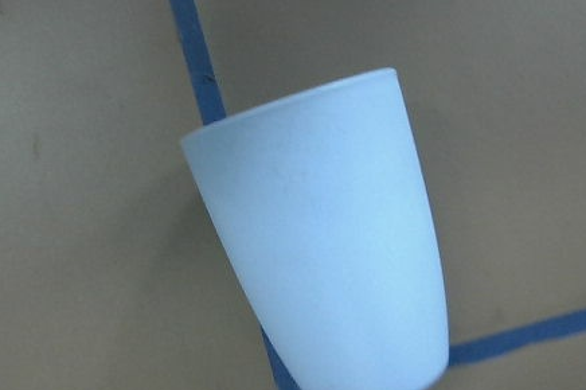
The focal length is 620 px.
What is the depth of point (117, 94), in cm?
25.2
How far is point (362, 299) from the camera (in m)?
0.21
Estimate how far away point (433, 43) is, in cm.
26.1
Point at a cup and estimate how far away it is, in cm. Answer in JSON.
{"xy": [309, 183], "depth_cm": 19.3}
